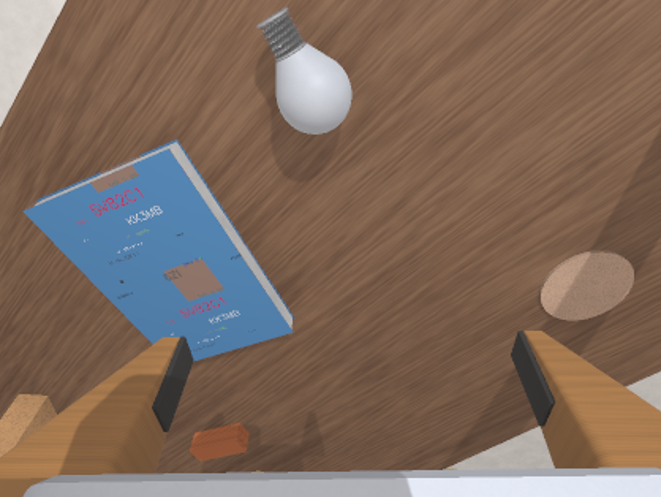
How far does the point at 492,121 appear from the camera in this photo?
1.199 feet

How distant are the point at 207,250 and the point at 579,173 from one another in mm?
361

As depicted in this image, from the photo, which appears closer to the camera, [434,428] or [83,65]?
[83,65]

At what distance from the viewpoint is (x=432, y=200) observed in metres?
0.41

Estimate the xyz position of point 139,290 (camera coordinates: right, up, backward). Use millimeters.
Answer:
(-202, -45, -457)

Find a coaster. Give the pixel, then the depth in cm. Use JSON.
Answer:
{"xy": [587, 285], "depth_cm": 46.2}

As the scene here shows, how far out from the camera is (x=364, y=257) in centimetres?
45.2

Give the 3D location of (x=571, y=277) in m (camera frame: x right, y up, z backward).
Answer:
(0.263, -0.032, -0.456)

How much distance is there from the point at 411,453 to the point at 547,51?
0.59 metres

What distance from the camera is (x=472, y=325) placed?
0.51 m

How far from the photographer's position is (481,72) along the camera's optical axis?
0.34 metres

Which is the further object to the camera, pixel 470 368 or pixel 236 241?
pixel 470 368

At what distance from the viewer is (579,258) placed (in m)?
0.44

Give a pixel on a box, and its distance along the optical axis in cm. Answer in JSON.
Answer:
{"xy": [16, 426], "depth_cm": 56.3}

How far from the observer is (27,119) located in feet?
1.24

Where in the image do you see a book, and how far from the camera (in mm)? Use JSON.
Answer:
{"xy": [165, 254], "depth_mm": 428}

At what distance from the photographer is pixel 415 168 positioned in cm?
39.3

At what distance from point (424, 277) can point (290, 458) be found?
1.367 ft

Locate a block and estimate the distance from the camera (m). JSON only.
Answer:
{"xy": [220, 442], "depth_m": 0.618}

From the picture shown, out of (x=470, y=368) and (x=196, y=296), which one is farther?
(x=470, y=368)

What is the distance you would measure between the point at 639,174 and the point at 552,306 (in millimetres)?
166

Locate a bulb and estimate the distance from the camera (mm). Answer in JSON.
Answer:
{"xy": [305, 79], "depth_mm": 301}
